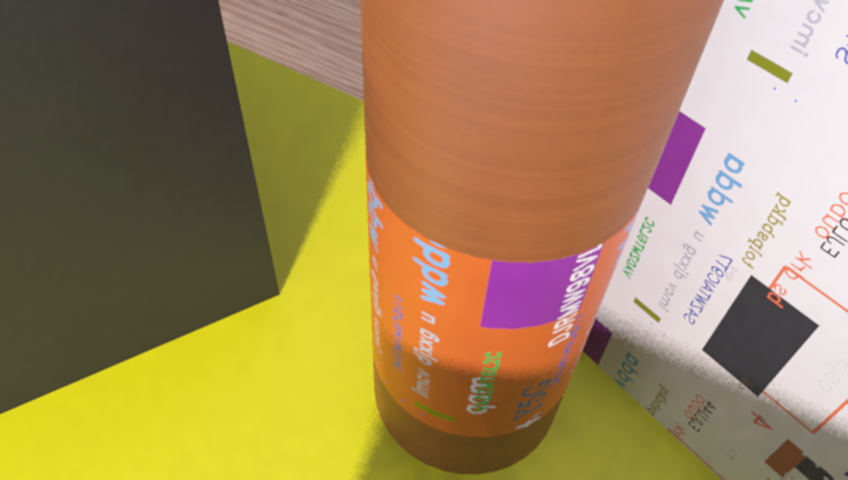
depth to the surface at (76, 361) ... 32.9 centimeters
greater camera distance (the surface at (634, 232), the surface at (562, 425)) ... the surface at (562, 425)
distance camera to the surface at (158, 62) ... 24.5 centimeters
the surface at (67, 351) depth value ... 32.2 centimeters
the surface at (389, 222) z distance from camera ... 21.3 centimeters
